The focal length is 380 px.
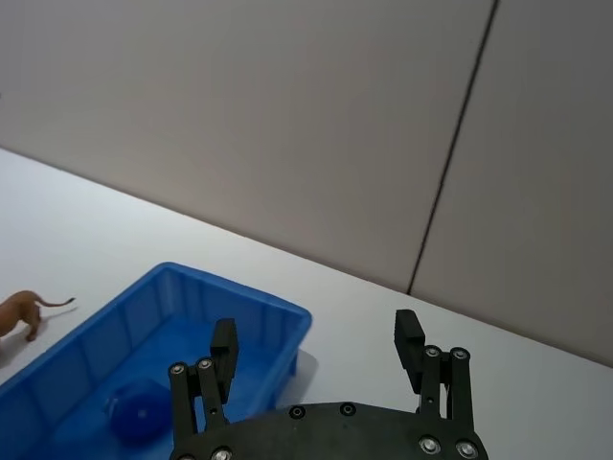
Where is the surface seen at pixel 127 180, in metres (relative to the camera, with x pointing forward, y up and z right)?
(0.659, 0.088, -0.311)

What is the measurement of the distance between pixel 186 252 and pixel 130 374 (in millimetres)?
210

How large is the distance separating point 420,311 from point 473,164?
0.194m

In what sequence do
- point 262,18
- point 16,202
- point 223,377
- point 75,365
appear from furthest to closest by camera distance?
point 16,202 > point 262,18 > point 75,365 > point 223,377

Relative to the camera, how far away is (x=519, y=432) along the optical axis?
13.96 inches

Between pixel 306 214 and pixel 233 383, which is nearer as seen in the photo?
pixel 233 383

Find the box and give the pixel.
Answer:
(239, 307)

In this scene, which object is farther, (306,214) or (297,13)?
(306,214)

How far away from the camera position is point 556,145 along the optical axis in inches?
14.41

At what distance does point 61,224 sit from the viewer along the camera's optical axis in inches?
22.35

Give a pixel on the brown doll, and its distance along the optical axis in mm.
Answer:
[18, 312], 370 mm

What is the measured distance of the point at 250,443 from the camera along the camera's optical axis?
106mm

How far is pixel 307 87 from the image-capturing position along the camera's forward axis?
1.478ft

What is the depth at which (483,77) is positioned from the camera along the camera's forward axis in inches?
14.52

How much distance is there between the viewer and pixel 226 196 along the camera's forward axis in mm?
581

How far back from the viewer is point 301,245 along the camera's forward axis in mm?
561

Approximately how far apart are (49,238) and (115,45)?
0.295 m

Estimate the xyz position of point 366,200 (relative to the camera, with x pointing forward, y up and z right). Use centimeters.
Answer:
(48.4, 3.8, 7.8)

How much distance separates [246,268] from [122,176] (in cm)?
31.4
